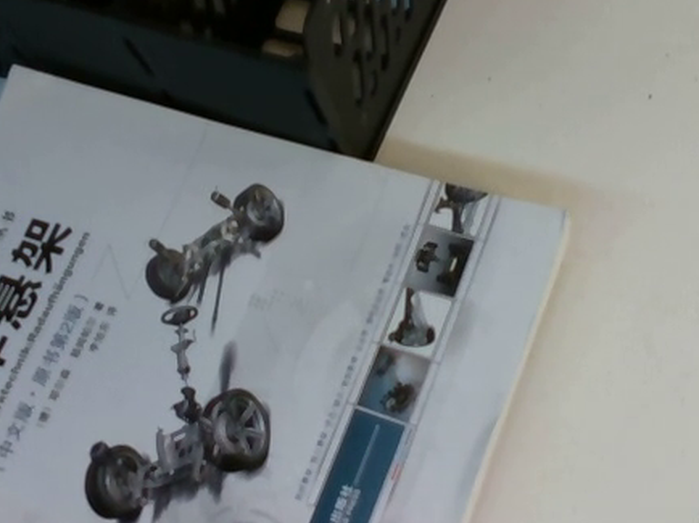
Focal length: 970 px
Say the depth of pixel (359,510). In inches, please. Answer: 14.1 inches
How much further from the camera does pixel (506,26) appear to be than pixel (677,295)? In inches, please. Answer: 2.6 inches
What's the 3D distance pixel (359,510) to pixel (42,119)? In inches, please. Answer: 9.7 inches
How far does the camera sit from pixel (42,119)? In inches, please. Answer: 18.6 inches
From the camera, how far is pixel (145,74)? In inches, please. Answer: 17.0 inches
